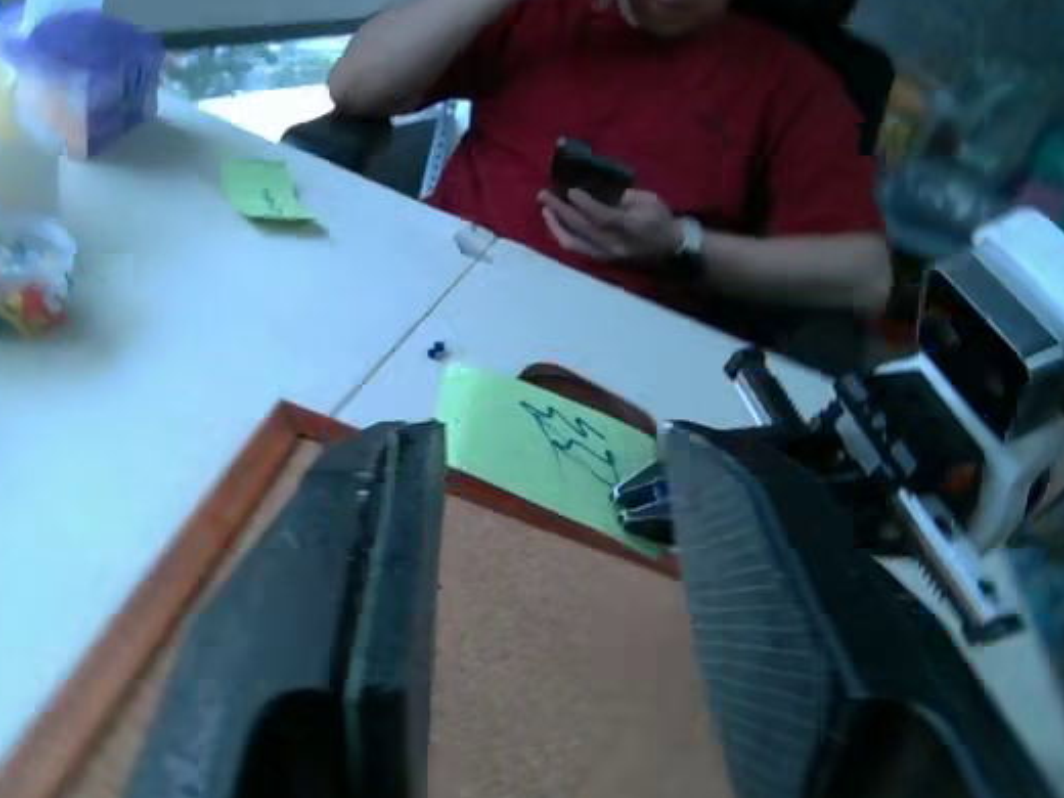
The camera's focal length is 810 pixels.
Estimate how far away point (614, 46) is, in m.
0.888
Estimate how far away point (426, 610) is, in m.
0.068
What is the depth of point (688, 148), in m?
0.889
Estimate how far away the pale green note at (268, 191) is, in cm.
62.7
